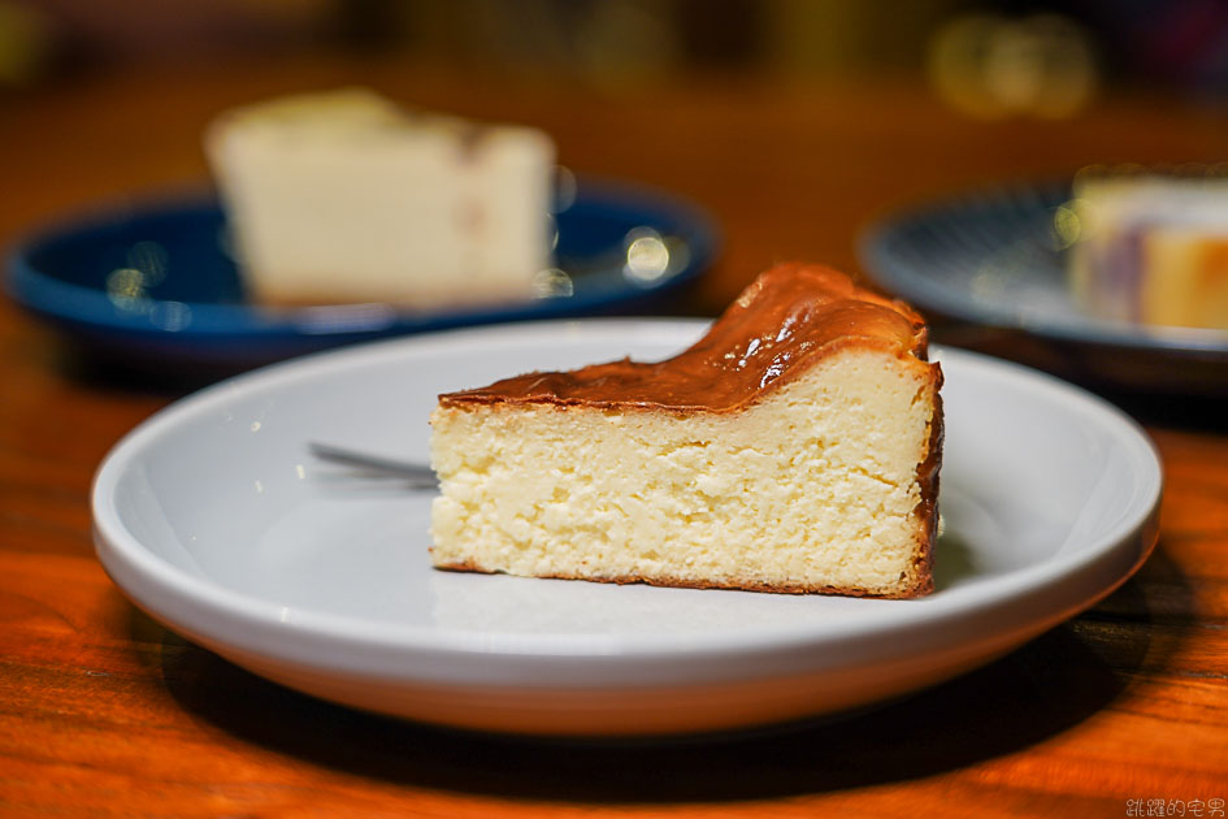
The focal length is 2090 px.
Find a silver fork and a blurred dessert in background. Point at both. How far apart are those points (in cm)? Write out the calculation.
Silver fork: pixel (376, 464), depth ≈ 40.7 cm
Blurred dessert in background: pixel (382, 203), depth ≈ 59.7 cm
Offset across the image ≈ 7.2 cm
Depth offset = 59.7 - 40.7 = 19.0 cm
Total distance = √(offset across the image² + depth offset²) = √(7.2² + 19.0²) = 20.3 cm
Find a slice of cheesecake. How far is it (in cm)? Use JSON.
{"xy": [712, 455], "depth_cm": 36.1}
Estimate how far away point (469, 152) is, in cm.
59.0
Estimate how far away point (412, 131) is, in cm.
60.4
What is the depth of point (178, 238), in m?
0.60
